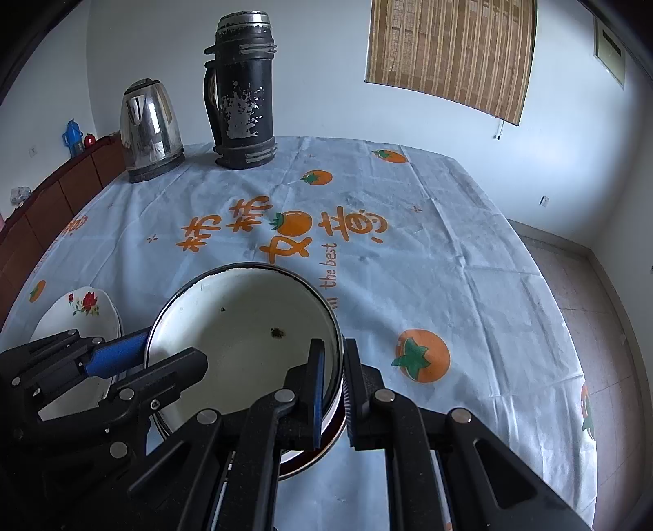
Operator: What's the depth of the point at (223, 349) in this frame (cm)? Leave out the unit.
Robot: 15.4
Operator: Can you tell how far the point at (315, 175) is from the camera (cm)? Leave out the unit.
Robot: 42.5
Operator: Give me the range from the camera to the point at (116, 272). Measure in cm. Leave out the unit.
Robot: 24.7
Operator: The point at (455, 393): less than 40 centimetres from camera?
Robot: yes
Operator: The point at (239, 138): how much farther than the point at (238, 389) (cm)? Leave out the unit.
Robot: 25.3
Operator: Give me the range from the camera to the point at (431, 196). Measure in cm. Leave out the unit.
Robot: 40.4
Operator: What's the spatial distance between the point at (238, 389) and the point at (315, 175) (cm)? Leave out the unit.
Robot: 38.5
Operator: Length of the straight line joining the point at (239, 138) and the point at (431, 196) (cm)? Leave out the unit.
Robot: 37.1
